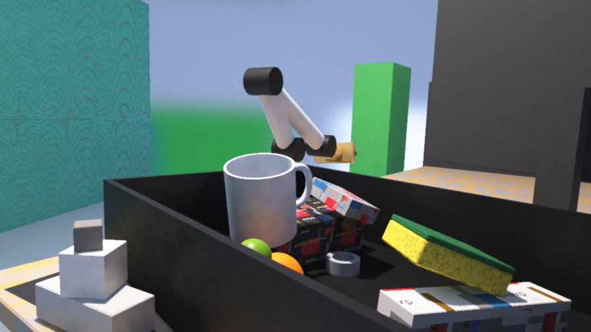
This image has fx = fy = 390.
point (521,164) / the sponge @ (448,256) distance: 440 millimetres.
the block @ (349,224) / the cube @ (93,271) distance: 343 millimetres.
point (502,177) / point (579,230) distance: 1270 millimetres.
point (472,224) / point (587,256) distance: 134 millimetres.
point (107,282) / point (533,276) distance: 501 millimetres.
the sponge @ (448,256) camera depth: 343 millimetres.
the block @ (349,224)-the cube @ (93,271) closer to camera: The cube.
